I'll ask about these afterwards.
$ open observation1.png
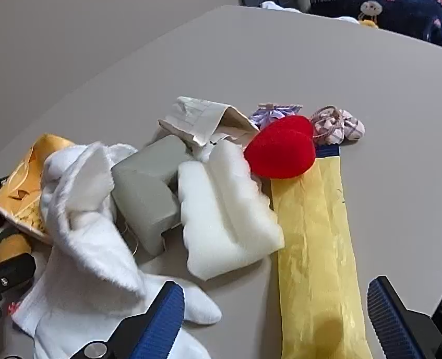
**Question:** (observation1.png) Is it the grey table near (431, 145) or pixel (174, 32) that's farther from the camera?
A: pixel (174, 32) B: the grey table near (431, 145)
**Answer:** A

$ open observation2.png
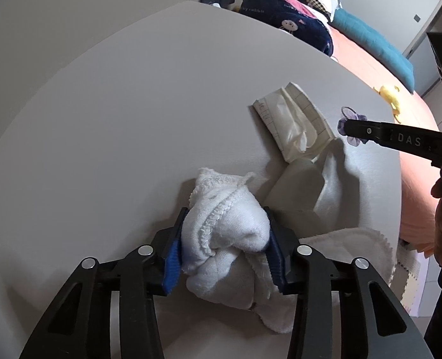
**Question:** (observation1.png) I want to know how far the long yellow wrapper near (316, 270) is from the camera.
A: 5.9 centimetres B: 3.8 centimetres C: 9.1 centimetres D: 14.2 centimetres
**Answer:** D

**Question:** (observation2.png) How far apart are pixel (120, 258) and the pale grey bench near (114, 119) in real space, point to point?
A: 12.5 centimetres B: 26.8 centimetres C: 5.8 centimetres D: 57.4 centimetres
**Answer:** A

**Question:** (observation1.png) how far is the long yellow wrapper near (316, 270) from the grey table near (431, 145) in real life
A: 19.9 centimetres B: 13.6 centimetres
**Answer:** B

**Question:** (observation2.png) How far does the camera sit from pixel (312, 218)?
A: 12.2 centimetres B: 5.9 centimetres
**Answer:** A

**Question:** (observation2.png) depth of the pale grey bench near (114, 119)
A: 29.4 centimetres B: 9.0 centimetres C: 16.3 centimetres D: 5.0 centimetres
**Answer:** C

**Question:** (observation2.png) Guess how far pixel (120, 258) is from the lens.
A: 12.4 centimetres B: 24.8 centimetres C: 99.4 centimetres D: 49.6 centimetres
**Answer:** A

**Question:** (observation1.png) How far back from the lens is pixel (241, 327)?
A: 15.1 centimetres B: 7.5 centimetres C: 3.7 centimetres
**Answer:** A

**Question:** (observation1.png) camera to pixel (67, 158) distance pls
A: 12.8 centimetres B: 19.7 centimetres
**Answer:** B

